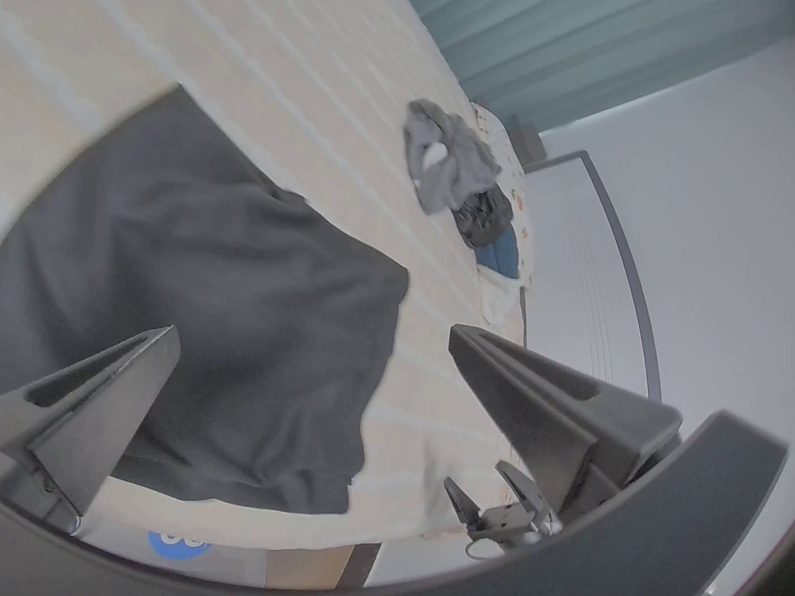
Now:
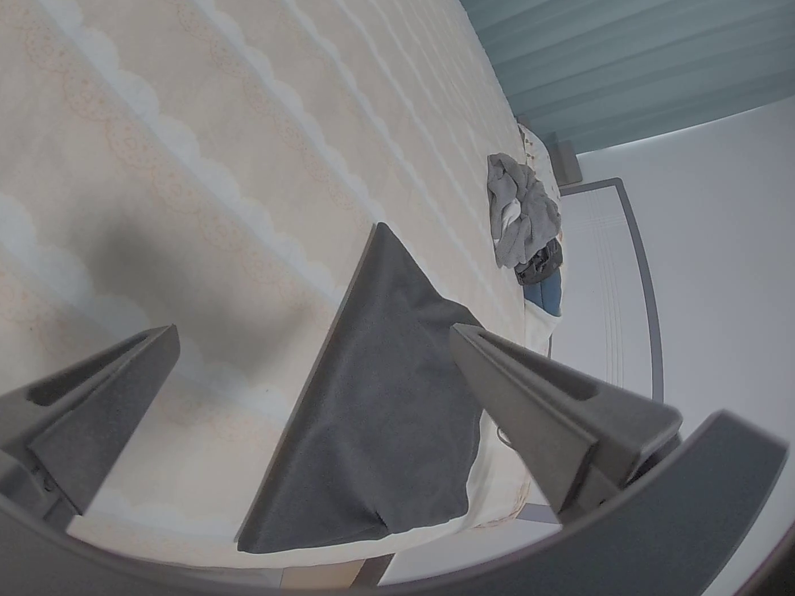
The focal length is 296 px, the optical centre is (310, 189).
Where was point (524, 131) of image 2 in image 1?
[479, 109]
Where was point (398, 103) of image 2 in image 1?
[246, 8]
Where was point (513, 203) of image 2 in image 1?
[435, 145]
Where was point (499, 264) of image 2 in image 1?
[426, 212]
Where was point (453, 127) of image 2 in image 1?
[344, 55]
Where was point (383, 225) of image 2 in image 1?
[179, 86]
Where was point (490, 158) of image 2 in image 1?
[410, 105]
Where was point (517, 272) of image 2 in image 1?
[460, 229]
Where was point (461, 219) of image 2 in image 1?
[346, 137]
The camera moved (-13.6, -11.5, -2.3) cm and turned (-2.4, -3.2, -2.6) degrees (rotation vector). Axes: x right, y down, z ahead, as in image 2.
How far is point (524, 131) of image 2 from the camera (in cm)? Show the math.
Match in image 1: (479, 109)
Lens distortion: too large to triangulate
Depth by eye ≈ 119.2 cm
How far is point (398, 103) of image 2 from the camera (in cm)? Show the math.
Match in image 1: (246, 8)
Lens distortion: too large to triangulate
Depth by eye ≈ 29.8 cm
